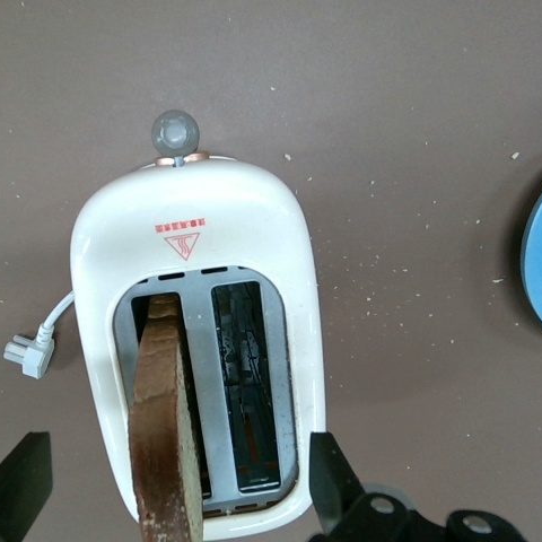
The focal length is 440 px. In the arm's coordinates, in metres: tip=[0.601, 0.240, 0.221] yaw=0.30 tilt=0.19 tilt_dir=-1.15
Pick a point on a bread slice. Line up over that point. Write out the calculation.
Bread slice: at (166, 424)
Where the gripper would land: (183, 414)
Gap right in the image ≈ -0.007 m
Gap up in the image ≈ -0.001 m
Image right, in the arm's axes = (cos(yaw), sin(yaw)) = (cos(0.30), sin(0.30)) = (0.955, 0.296)
Image up, in the arm's axes = (-sin(yaw), cos(yaw)) = (-0.296, 0.955)
Move = gap right * image right + gap up * image up = -0.007 * (0.955, 0.296) + (-0.001) * (-0.296, 0.955) = (-0.006, -0.003) m
New position = tip + move = (0.601, 0.240) + (-0.006, -0.003) = (0.595, 0.237) m
Length of the move = sqrt((-0.006)^2 + (-0.003)^2) = 0.007 m
Lined up before the move (within 0.02 m)? 0.007 < 0.02, so yes
